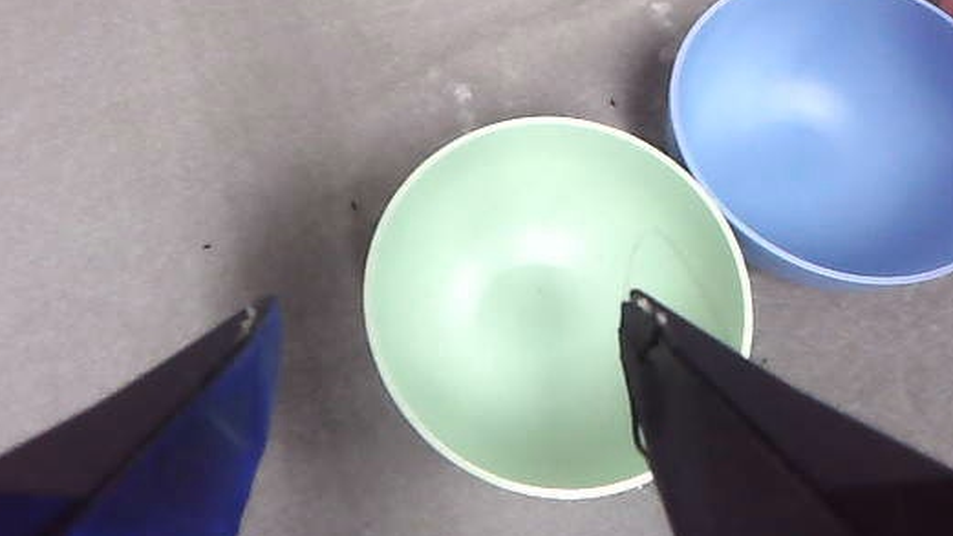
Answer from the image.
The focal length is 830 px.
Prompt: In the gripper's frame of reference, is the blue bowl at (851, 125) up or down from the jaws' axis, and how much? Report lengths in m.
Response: It's 0.064 metres down in the gripper's frame.

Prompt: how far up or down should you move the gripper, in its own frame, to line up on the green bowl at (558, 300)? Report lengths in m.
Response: Move the gripper 0.131 metres down.

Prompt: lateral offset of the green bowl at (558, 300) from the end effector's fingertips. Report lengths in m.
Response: It comes to 0.050 metres right.

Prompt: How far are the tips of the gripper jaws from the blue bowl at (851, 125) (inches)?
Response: Around 14.2 inches, I'd say.

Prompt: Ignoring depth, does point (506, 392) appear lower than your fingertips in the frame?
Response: Yes.

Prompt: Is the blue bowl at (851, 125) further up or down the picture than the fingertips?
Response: In the picture, the blue bowl at (851, 125) appears further up.

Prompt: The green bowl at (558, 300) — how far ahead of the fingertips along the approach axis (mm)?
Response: That'd be 228 millimetres.

